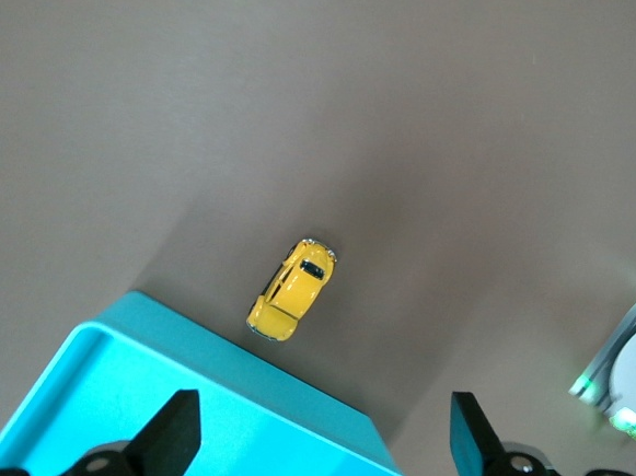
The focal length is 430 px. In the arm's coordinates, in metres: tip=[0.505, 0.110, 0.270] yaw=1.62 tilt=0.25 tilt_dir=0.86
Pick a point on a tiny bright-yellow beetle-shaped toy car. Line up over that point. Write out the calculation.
Tiny bright-yellow beetle-shaped toy car: at (290, 291)
Going straight down, the gripper lands at: (293, 235)
Gap right in the image ~ -0.006 m
Gap up in the image ~ -0.040 m
Image right, in the arm's axes = (cos(yaw), sin(yaw)) = (cos(1.62), sin(1.62)) = (-0.049, 0.999)
Image up, in the arm's axes = (-sin(yaw), cos(yaw)) = (-0.999, -0.049)
Move = gap right * image right + gap up * image up = -0.006 * (-0.049, 0.999) + (-0.040) * (-0.999, -0.049) = (0.040, -0.004) m
New position = tip + move = (0.505, 0.110) + (0.040, -0.004) = (0.545, 0.106) m
Distance to move = sqrt(0.040**2 + (-0.004)**2) = 0.040 m
Lined up already (within 0.02 m)? 0.040 >= 0.02, so no
